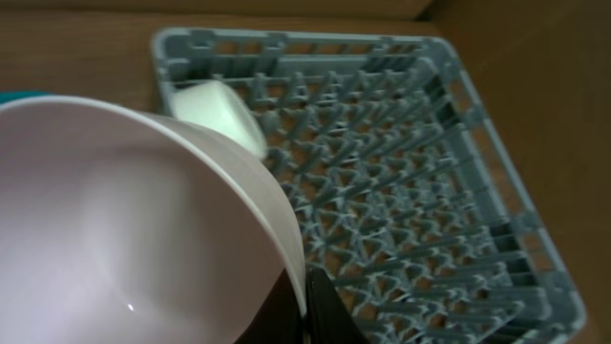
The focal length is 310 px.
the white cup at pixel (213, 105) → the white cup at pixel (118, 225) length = 7.0 inches
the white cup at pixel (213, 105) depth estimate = 11.5 inches
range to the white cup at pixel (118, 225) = 5.4 inches
